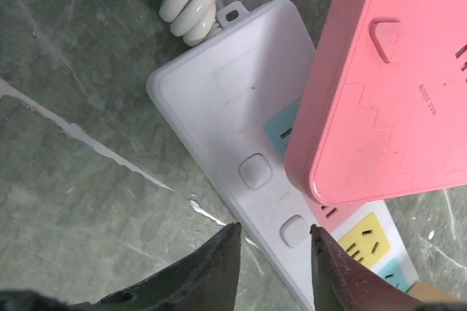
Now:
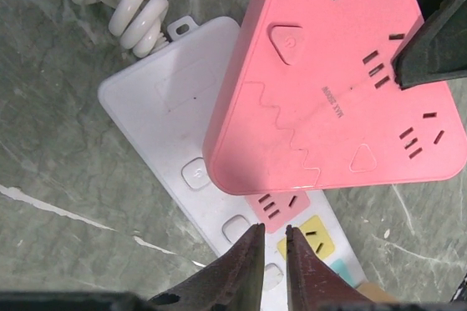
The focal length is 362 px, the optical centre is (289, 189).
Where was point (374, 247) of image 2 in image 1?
[418, 248]
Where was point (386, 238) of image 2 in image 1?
[430, 240]
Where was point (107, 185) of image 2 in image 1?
[173, 137]
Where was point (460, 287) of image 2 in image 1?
out of view
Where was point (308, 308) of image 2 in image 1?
on the gripper
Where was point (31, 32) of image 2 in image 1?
out of view
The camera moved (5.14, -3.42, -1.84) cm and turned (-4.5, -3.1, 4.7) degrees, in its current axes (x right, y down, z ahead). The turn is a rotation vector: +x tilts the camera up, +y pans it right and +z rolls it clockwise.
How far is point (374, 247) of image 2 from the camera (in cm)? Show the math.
Match in image 1: (418, 248)
Lens distortion: small
Corrected for the turn = (418, 248) rotated by (4.5, 3.1, -4.7) degrees = (443, 208)
Disparity in x = 443 − 374 = 69 px
Pixels from centre = 443 − 289 = 154 px
Depth = (focal length × move right − pixels from centre × move ahead) / disparity = (362 × 5.14 − 154 × (-1.84)) / 69 = (1860.68 − (-283.36)) / 69 = 2144.04 / 69 = 31.1 cm
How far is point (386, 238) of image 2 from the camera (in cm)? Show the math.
Match in image 1: (430, 240)
Lens distortion: small
Corrected for the turn = (430, 240) rotated by (4.5, 3.1, -4.7) degrees = (455, 199)
Disparity in x = 455 − 386 = 69 px
Pixels from centre = 455 − 289 = 166 px
Depth = (focal length × move right − pixels from centre × move ahead) / disparity = (362 × 5.14 − 166 × (-1.84)) / 69 = (1860.68 − (-305.44)) / 69 = 2166.12 / 69 = 31.4 cm
